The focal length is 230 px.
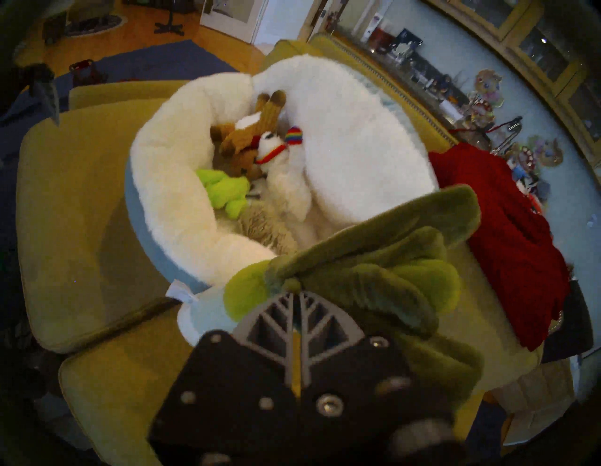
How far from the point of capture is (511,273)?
0.440m

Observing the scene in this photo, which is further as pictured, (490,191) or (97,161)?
(490,191)

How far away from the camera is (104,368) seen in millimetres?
285

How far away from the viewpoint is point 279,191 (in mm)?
398

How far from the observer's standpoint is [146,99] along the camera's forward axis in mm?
637

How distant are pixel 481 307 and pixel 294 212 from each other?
1.627 feet

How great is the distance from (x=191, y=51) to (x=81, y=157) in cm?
246.4

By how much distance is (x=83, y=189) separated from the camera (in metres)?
0.378

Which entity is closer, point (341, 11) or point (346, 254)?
point (346, 254)

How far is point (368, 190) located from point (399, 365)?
11.46 inches

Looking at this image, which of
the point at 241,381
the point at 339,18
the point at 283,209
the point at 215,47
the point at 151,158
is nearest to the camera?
the point at 241,381

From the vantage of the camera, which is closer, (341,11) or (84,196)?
(84,196)

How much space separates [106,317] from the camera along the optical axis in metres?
0.328

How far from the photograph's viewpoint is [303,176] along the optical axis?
0.404 metres

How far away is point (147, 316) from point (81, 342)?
12.1cm

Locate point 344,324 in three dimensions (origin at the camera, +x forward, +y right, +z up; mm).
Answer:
(81, 17, -34)

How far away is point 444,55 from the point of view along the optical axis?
1396 mm

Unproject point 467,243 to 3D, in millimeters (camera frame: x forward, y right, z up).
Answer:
(494, 401, -30)

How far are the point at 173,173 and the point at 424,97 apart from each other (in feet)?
4.414

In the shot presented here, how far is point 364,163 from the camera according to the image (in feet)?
1.055

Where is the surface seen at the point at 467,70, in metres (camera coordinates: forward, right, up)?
(1.329, 1.224, 1.148)

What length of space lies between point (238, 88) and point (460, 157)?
55.5cm

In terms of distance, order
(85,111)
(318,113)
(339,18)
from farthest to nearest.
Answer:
(339,18) → (85,111) → (318,113)
